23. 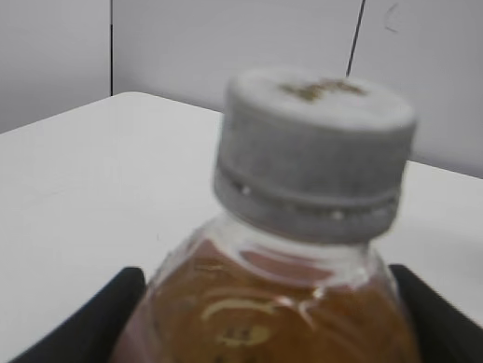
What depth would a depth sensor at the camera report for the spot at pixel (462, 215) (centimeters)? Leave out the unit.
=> 47.3
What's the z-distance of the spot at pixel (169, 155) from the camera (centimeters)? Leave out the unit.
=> 53.0
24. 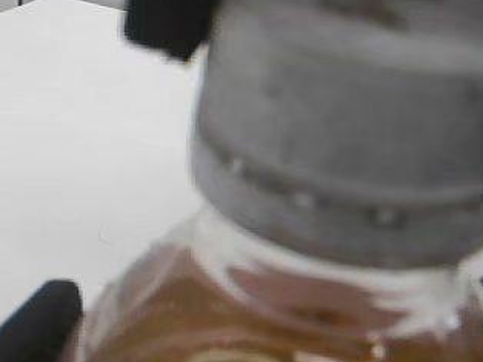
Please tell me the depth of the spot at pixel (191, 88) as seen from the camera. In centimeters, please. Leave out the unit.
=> 56.2
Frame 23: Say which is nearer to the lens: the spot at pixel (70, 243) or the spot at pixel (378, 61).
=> spot at pixel (70, 243)
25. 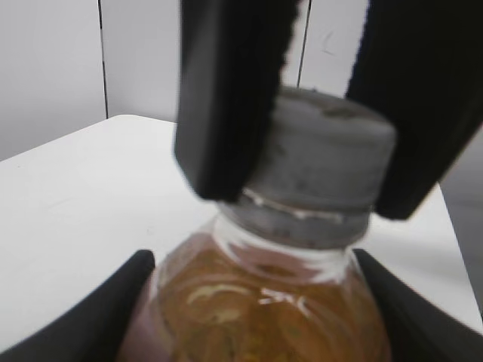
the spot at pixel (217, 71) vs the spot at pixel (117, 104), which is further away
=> spot at pixel (117, 104)
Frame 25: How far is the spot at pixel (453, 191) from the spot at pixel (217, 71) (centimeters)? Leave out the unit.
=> 61.2
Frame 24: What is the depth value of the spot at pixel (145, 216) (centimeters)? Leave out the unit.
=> 40.7
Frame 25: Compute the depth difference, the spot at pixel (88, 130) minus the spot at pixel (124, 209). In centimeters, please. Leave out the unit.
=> 20.8
